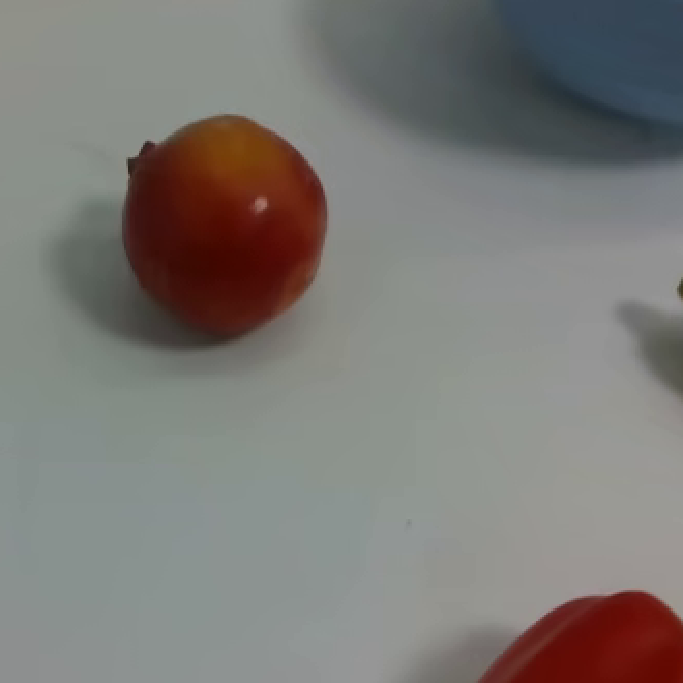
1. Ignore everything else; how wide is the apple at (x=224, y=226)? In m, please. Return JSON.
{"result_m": 0.073}
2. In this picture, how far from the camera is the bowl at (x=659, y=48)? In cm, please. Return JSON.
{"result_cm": 45.8}
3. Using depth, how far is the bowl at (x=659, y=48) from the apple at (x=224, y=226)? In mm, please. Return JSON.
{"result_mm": 175}
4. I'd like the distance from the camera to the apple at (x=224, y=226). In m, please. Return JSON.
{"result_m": 0.425}
